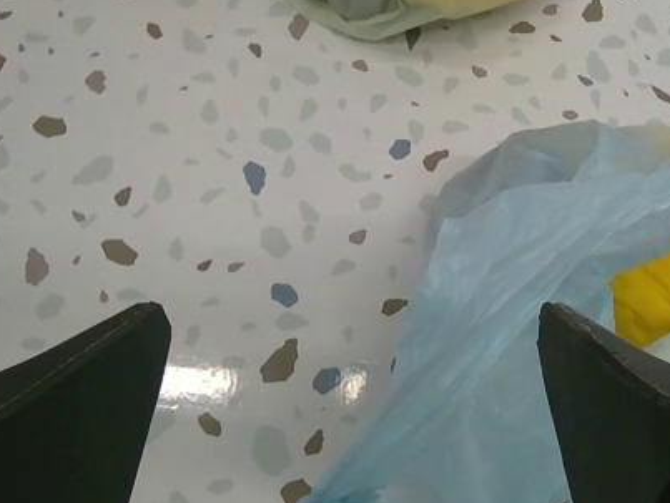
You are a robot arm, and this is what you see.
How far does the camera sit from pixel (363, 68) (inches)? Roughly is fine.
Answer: about 16 inches
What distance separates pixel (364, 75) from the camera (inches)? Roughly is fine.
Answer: about 16 inches
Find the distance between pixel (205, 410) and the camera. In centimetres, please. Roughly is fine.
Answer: about 33 centimetres
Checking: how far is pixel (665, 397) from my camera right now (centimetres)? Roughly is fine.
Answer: about 9 centimetres
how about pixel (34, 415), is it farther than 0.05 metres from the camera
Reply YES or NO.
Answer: YES
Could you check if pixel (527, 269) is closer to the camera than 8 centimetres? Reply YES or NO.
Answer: NO
